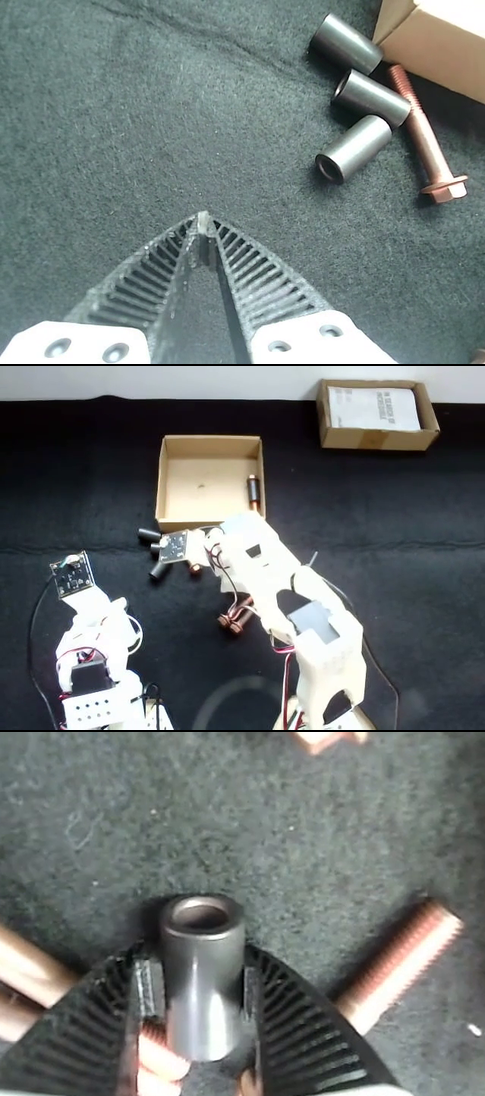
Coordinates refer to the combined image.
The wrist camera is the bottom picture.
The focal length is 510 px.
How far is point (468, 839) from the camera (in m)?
0.121
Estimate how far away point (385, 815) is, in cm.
11.8
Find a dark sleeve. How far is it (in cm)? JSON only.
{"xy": [202, 947], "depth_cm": 11.1}
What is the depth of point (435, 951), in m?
0.125
